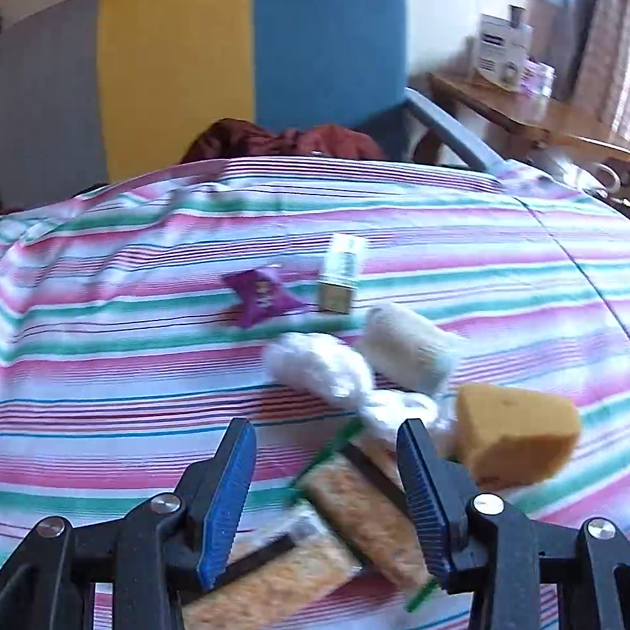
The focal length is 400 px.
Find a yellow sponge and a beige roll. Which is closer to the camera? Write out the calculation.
Yellow sponge: at (519, 433), depth: about 19.5 cm
Beige roll: at (409, 348), depth: about 25.7 cm
Compare the depths: 19.5 < 25.7
Answer: yellow sponge
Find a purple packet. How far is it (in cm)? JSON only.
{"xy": [263, 293], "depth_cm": 30.0}
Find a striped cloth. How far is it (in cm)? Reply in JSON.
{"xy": [108, 375], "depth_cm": 26.7}
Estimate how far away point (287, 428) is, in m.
0.252
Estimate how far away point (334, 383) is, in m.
0.246
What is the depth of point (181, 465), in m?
0.226
